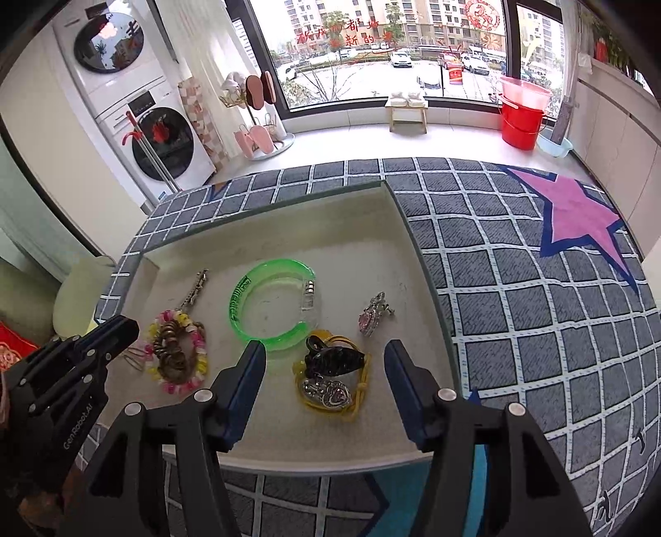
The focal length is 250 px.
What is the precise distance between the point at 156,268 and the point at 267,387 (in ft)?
0.700

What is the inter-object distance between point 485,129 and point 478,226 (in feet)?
5.937

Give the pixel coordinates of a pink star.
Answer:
[574, 215]

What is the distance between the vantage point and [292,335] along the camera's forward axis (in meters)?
0.166

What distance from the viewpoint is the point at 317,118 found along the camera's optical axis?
161.4 centimetres

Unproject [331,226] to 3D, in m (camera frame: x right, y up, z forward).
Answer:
(0.007, 0.050, 0.226)

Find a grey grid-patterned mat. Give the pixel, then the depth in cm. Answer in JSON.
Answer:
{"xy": [517, 289], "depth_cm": 15.7}

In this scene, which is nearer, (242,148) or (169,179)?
(169,179)

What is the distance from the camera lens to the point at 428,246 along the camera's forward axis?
0.661 ft

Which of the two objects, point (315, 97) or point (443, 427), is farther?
point (315, 97)

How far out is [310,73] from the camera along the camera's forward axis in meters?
1.366

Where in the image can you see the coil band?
(176, 351)

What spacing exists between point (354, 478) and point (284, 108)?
6.877 feet

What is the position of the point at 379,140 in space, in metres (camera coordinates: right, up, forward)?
(0.349, 0.887, 1.390)

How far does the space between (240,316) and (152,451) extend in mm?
143

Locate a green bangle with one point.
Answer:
(265, 304)

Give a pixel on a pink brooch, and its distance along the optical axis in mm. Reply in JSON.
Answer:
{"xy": [372, 316], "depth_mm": 166}

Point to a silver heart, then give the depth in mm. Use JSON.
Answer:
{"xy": [326, 393], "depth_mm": 146}

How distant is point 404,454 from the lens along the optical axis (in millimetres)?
119

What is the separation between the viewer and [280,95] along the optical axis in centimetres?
149.6

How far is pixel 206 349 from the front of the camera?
0.190 metres

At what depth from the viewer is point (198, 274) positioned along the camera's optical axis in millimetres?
234
